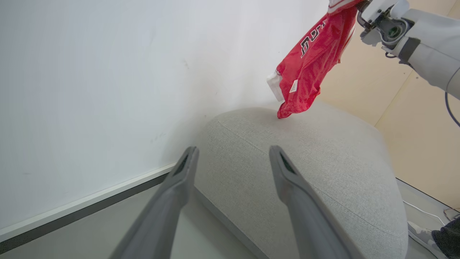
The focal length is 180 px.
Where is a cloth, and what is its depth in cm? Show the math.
Location: (304, 67)
Opposite edges: (299, 41), (331, 68)
Size in pixels = √((331 − 299)² + (68 − 41)²) = 42 px
True size ≈ 10.7 cm
Depth = focal length × true size ÷ size in pixels = 180 × 10.7 ÷ 42 = 45.9 cm
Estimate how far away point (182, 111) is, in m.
0.57
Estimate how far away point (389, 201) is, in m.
0.36
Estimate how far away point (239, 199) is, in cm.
44.8
